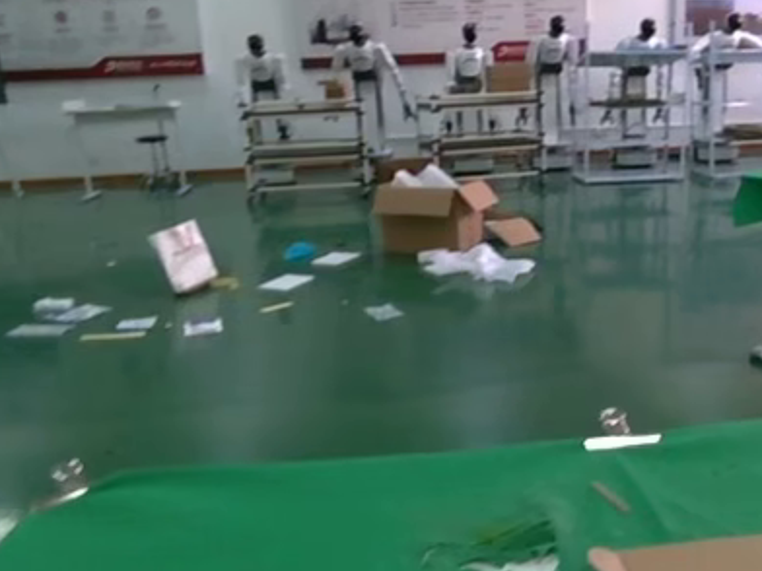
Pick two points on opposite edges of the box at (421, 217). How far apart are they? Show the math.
Physical size ≈ 62.5 cm
Edge pixels: (380, 220), (483, 215)
Apparent size = √((483 − 380)² + (220 − 215)²) = 103 px
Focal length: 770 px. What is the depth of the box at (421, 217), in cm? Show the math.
Distance from the camera = focal length × physical size / apparent size = 770 × 62.5 / 103 = 467.2 cm
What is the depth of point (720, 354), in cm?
303.0
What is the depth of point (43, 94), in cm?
716.0
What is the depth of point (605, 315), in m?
3.535
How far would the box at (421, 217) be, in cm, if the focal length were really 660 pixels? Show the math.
Distance from the camera = focal length × physical size / apparent size = 660 × 62.5 / 103 = 400.5 cm
